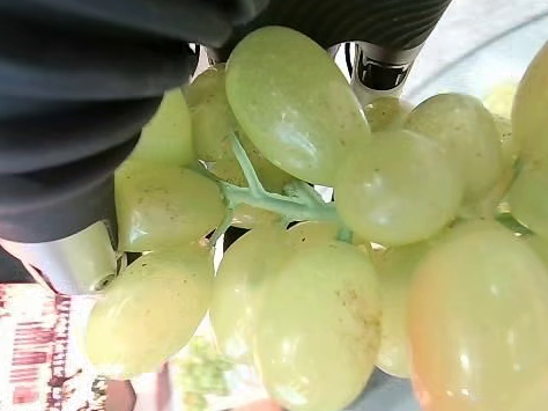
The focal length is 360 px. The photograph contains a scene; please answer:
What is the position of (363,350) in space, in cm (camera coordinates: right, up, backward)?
(1.8, -2.9, -7.0)

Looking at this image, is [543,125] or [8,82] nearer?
[8,82]

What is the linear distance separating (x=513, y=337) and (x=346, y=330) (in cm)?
2.8

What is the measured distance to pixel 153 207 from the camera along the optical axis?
0.082 m

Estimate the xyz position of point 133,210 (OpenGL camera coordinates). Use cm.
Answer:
(-3.1, -0.1, -8.1)

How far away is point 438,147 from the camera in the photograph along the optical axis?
2.84 inches

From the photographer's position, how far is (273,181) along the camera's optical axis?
93 mm

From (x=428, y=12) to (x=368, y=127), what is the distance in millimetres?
28

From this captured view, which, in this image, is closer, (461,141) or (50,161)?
(50,161)

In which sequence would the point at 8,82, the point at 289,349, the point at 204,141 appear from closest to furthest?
the point at 8,82 < the point at 289,349 < the point at 204,141

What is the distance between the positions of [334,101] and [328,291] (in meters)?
0.038

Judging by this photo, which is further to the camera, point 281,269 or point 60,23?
point 281,269

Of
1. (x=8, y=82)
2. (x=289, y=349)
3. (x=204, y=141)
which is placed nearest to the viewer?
(x=8, y=82)

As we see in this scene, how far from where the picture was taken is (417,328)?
0.221ft

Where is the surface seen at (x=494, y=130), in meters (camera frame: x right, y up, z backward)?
(0.046, 0.015, -0.078)

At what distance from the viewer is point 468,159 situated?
0.076 m

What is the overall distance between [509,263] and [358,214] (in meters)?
0.027

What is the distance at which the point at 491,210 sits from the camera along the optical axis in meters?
0.078

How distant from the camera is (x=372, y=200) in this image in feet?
0.234

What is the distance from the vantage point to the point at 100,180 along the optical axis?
0.065 metres

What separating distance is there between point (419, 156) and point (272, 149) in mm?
29

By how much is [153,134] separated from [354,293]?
56 mm

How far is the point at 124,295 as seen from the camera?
0.079m
